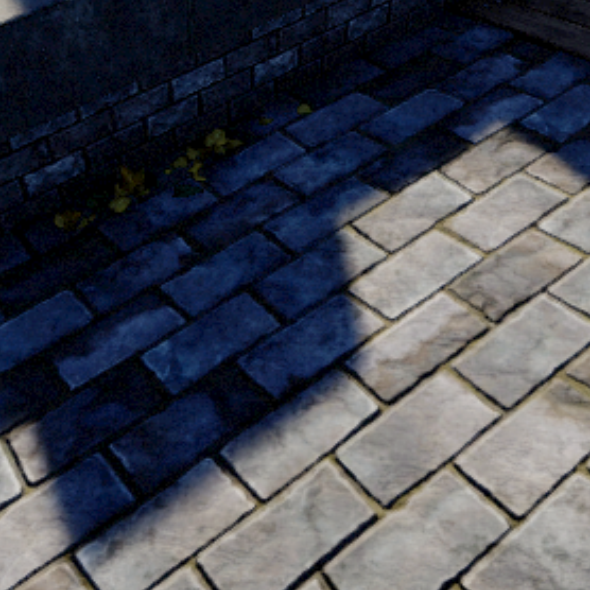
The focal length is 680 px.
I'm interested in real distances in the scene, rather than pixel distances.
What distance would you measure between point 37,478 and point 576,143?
321 cm

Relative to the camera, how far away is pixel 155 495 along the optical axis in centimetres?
242

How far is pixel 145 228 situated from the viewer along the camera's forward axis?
3.37 meters

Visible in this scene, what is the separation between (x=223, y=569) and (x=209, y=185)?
2.07m

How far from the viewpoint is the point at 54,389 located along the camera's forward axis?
2.71 metres

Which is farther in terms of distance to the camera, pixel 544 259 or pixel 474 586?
pixel 544 259

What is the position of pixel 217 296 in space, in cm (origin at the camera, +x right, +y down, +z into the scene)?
(-37, 0, 307)

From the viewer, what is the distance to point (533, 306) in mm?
3113

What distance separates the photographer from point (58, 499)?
93.2 inches

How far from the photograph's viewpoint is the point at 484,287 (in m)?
3.21

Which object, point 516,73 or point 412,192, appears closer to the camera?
point 412,192

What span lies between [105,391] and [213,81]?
1.92 metres

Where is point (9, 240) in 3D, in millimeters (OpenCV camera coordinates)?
(-1478, -282, 3284)

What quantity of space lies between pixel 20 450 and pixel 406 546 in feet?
4.70

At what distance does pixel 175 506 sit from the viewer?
2394 millimetres

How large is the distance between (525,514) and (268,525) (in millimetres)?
855

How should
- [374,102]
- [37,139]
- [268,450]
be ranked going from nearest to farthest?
1. [268,450]
2. [37,139]
3. [374,102]

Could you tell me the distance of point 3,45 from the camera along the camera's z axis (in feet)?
8.94

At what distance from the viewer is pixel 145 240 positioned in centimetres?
334

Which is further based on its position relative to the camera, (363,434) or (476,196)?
(476,196)

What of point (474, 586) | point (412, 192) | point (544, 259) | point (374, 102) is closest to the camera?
point (474, 586)

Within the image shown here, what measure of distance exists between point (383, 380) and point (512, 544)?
0.72 meters

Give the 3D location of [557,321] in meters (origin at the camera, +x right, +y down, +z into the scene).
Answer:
(1.02, 0.10, 3.06)
